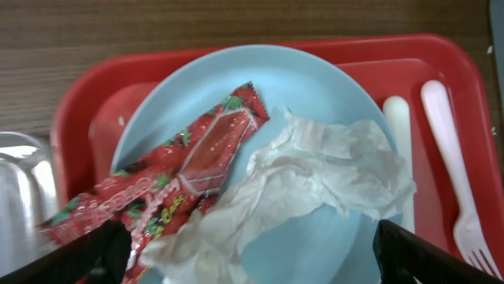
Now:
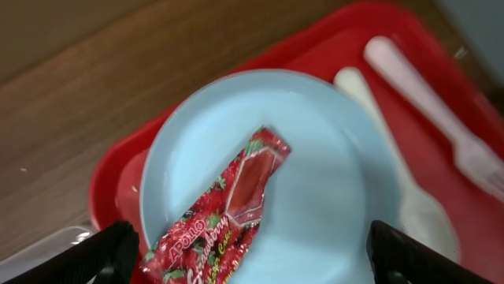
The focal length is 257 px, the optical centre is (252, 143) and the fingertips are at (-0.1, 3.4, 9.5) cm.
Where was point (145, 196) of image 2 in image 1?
[129, 135]
